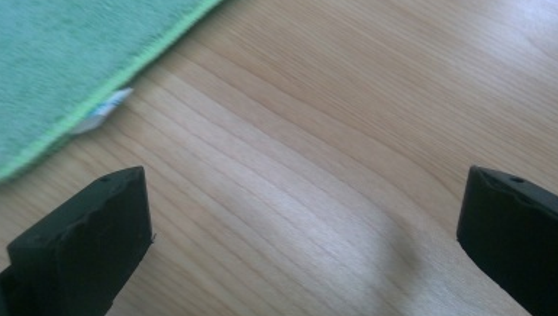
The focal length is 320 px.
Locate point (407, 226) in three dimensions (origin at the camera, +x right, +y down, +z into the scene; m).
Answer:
(0.048, 0.026, 0.117)

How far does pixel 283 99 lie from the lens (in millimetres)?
139

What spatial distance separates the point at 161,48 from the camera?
0.141 m

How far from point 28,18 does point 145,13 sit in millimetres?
58

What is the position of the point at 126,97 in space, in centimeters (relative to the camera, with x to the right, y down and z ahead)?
(-6.7, -2.7, 13.7)

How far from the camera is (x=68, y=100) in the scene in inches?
5.17

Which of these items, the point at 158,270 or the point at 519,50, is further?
the point at 519,50

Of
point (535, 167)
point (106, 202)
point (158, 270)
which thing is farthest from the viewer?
point (535, 167)

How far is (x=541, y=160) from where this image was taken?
0.131 metres

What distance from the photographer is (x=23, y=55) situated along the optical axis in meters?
0.141

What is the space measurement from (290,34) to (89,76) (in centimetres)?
9.5

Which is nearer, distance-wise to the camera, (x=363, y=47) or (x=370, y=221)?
(x=370, y=221)

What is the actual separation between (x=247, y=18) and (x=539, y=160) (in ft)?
0.480

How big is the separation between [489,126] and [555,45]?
0.066 metres

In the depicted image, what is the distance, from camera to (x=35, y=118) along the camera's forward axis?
5.07 inches

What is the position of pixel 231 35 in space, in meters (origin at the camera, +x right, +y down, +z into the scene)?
(-0.024, -0.060, 0.154)

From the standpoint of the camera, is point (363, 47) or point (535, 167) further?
point (363, 47)

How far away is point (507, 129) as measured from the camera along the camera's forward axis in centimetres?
13.6

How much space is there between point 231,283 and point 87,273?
0.181 ft

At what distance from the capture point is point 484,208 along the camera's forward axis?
0.077 metres

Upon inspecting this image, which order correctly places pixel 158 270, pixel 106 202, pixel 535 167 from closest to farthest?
pixel 106 202
pixel 158 270
pixel 535 167

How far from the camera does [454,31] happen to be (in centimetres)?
16.0
